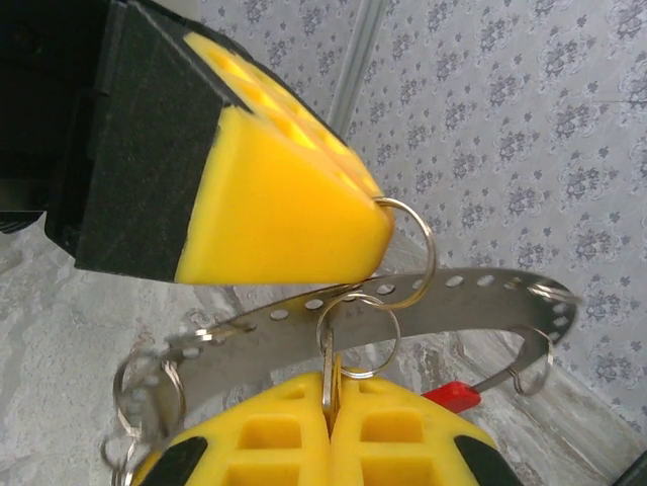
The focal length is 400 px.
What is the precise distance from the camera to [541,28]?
1.836ft

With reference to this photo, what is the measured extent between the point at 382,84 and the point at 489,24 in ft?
0.760

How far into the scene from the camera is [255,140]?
0.068 metres

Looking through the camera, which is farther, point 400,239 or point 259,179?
point 400,239

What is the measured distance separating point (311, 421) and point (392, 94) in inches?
31.17

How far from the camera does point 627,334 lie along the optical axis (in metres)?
0.526

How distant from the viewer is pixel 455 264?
0.719 m

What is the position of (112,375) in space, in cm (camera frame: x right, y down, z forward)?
(-20.1, 12.5, 37.1)

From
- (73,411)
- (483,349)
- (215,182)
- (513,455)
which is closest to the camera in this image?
(215,182)

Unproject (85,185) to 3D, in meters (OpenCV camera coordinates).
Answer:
(-0.061, -0.015, 0.100)

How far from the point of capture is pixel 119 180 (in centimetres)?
8.1

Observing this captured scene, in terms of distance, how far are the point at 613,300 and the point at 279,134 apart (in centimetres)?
62.1

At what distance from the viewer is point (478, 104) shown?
0.646 meters

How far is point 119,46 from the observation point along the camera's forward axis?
7.8 centimetres

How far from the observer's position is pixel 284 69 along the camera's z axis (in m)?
0.747

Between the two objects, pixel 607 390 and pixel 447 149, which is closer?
pixel 607 390

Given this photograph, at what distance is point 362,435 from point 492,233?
65.3 centimetres
